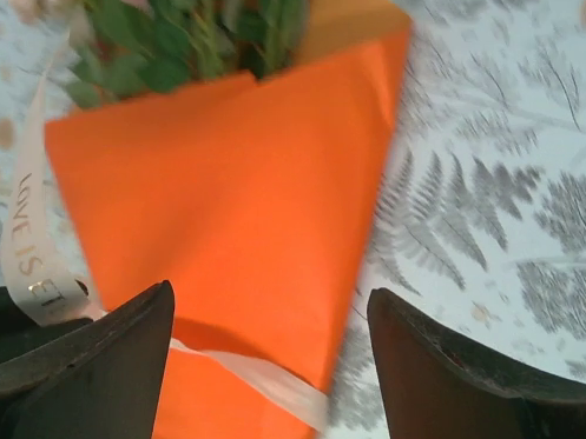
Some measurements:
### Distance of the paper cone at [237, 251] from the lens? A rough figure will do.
35 cm

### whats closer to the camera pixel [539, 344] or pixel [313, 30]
pixel [539, 344]

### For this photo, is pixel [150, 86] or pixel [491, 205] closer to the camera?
pixel [491, 205]

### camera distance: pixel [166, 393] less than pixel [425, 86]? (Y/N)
N

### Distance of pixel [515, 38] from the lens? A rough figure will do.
29 cm

